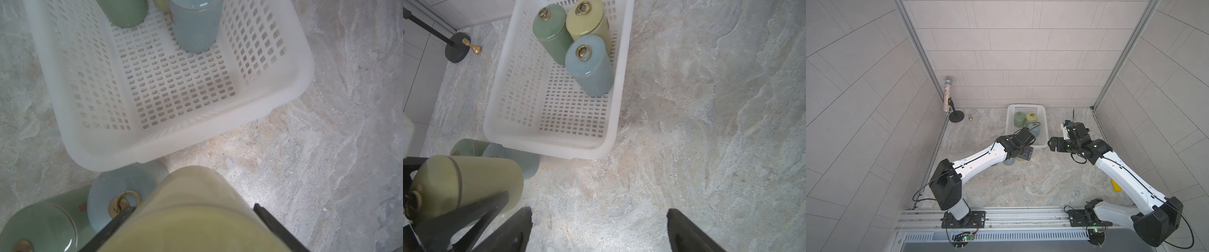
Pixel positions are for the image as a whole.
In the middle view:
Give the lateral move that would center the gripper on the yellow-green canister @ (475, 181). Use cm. 12.9 cm left.
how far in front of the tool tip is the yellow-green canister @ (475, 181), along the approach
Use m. 0.046 m.
